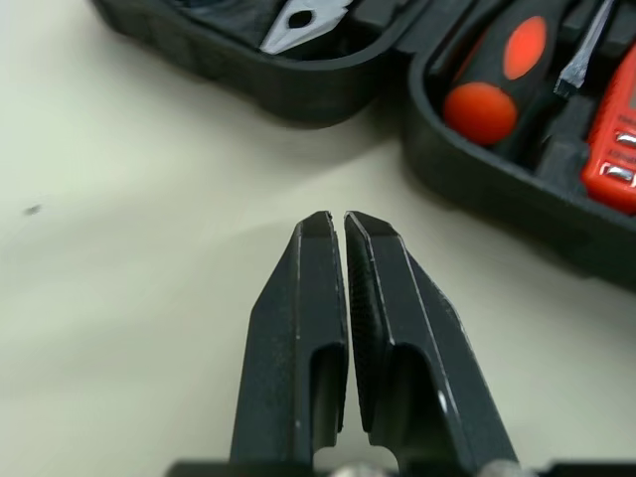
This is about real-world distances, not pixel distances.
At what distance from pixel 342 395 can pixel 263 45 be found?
10.4cm

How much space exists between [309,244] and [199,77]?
10.3 centimetres

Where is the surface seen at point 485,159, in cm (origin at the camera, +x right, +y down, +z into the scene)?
(4.2, -2.0, 9.9)

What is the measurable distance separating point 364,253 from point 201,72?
0.106 metres

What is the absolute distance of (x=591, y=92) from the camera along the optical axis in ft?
0.402

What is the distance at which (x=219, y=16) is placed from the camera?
12.5 cm

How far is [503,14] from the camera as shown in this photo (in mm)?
122

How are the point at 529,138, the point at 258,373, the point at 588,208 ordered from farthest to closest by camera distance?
the point at 529,138 > the point at 588,208 > the point at 258,373

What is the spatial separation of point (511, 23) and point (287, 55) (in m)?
0.069

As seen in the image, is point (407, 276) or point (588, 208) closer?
point (407, 276)

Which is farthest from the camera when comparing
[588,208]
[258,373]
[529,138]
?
[529,138]

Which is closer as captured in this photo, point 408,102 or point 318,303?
point 318,303

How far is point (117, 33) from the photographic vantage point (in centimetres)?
15.6

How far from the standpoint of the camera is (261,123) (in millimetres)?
138

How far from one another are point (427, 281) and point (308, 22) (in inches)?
3.84

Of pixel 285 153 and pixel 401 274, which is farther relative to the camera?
pixel 285 153

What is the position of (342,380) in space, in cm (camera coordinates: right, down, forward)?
(0.4, 2.3, 6.2)

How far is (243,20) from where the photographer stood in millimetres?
124

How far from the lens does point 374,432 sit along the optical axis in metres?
0.068

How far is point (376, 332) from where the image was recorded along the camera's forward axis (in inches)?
2.43

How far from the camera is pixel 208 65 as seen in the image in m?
0.135

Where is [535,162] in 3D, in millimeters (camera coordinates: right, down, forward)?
(61, -21, 109)
